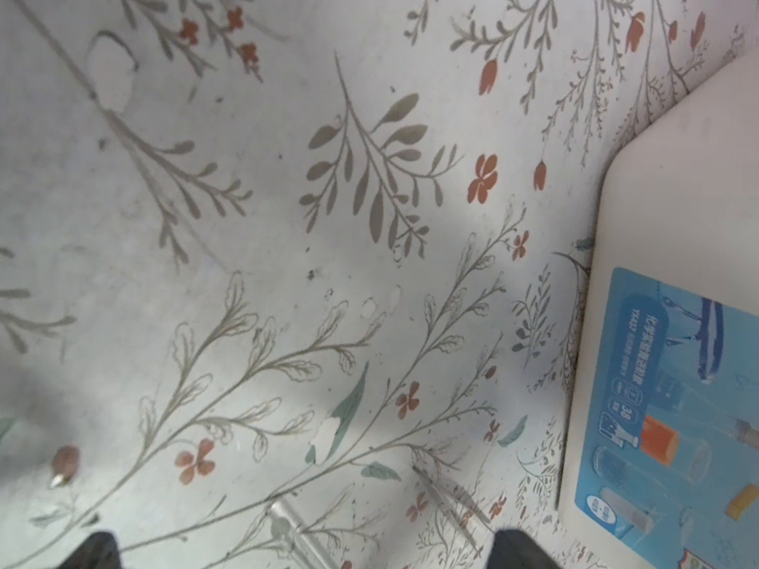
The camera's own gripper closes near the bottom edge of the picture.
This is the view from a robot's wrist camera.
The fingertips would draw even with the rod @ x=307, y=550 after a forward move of 53 mm.
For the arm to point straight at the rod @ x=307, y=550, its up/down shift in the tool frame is 70 mm down.
